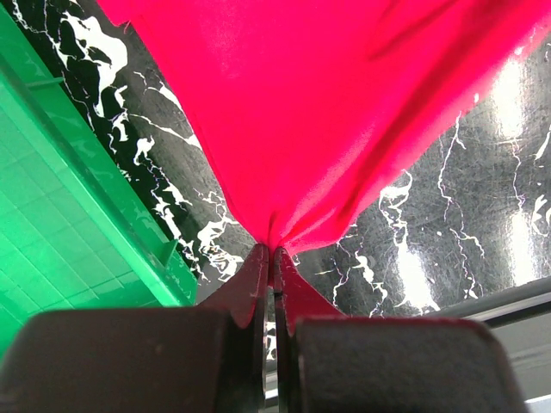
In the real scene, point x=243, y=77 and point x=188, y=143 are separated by 6 cm, point to point.
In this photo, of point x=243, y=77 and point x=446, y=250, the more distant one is point x=446, y=250.
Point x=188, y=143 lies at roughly 23 cm from the camera.
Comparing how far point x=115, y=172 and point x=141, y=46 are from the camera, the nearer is point x=141, y=46.
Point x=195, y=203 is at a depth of 25 cm.
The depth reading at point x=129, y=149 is 23 cm.
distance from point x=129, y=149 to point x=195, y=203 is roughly 6 cm
